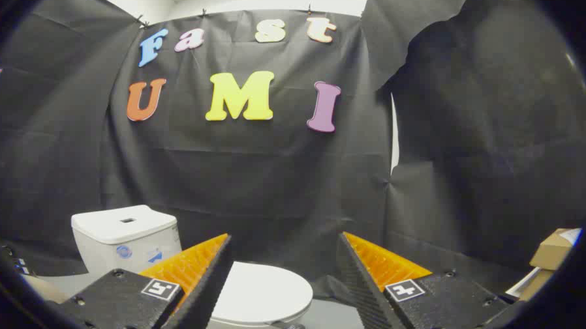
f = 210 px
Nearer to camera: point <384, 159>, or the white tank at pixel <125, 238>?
the white tank at pixel <125, 238>

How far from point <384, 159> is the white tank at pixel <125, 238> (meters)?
approximately 1.071 m

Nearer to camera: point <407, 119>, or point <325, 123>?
point <407, 119>

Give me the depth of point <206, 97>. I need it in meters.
approximately 1.105 m

